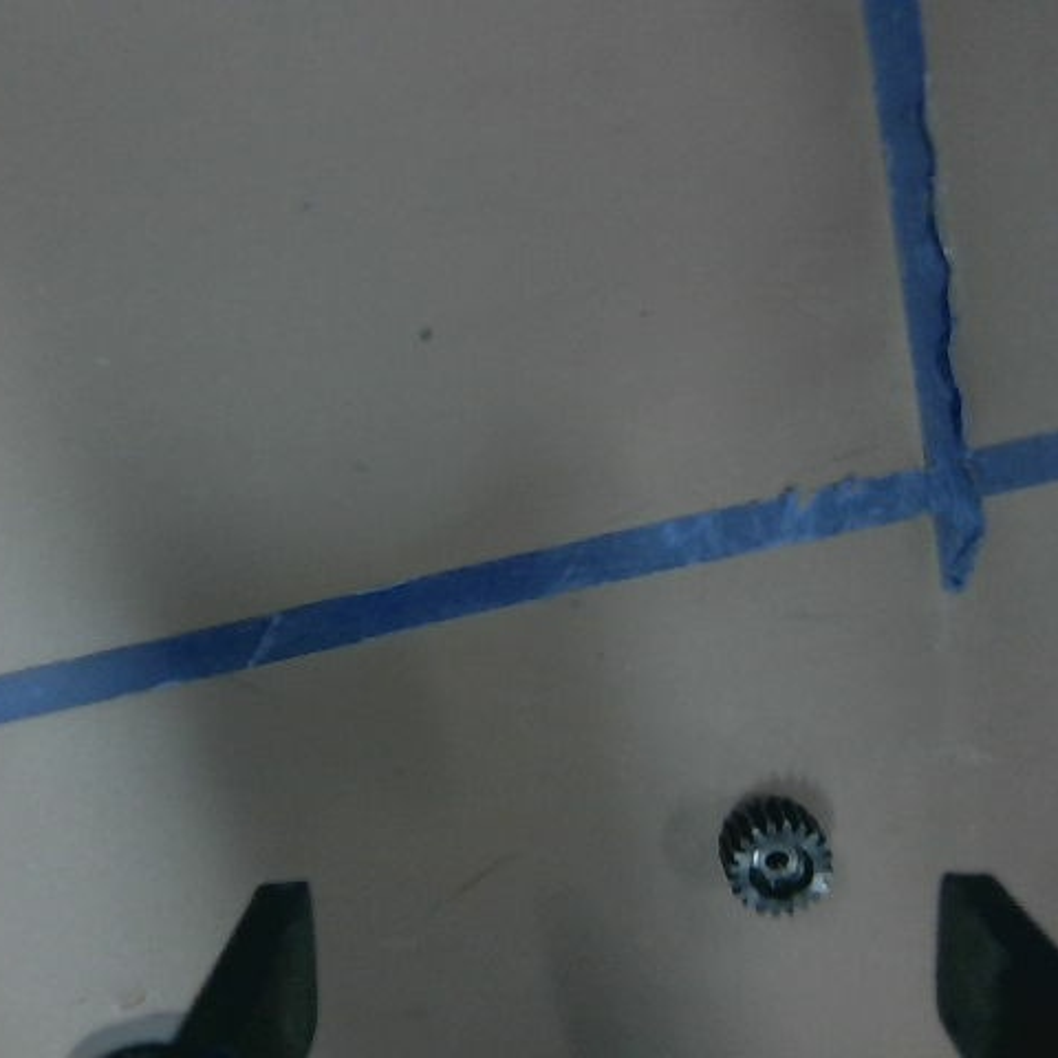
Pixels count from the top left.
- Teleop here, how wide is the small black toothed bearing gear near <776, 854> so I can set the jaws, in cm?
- 2.0 cm.
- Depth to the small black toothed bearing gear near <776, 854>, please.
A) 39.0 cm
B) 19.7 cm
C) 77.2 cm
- B
